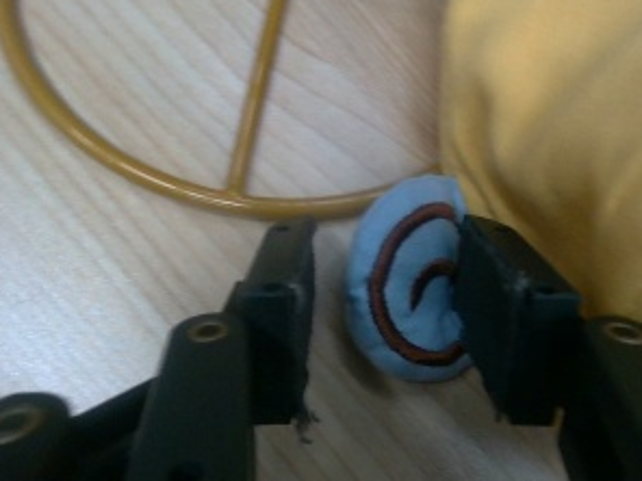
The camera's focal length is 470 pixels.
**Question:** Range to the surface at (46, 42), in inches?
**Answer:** 5.0

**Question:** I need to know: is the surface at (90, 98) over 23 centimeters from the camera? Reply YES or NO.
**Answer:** NO.

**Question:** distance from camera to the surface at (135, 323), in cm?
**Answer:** 10.7

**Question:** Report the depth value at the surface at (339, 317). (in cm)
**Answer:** 11.1

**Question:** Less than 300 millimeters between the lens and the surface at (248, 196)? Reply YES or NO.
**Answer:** YES.

